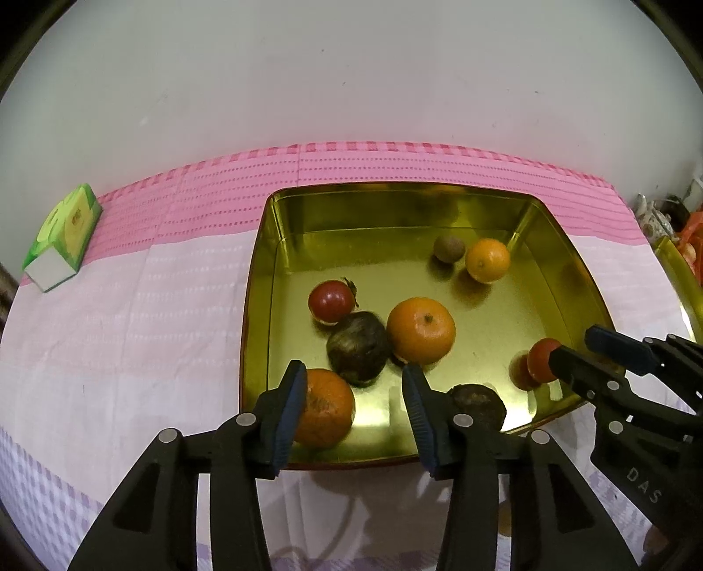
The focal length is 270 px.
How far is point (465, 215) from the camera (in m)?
0.215
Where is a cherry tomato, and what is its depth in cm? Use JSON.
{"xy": [538, 357], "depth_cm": 14.2}
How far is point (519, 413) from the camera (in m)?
0.144
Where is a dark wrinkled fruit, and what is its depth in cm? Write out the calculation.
Location: (357, 344)
Endpoints: (333, 327), (384, 365)
Size in pixels = sqrt((384 - 333)^2 + (365 - 327)^2) = 64 px
Actual size ≈ 3.5 cm
Distance from the camera = focal length * actual size / size in pixels = 270 * 3.5 / 64 = 14.8 cm
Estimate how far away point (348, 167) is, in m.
0.281
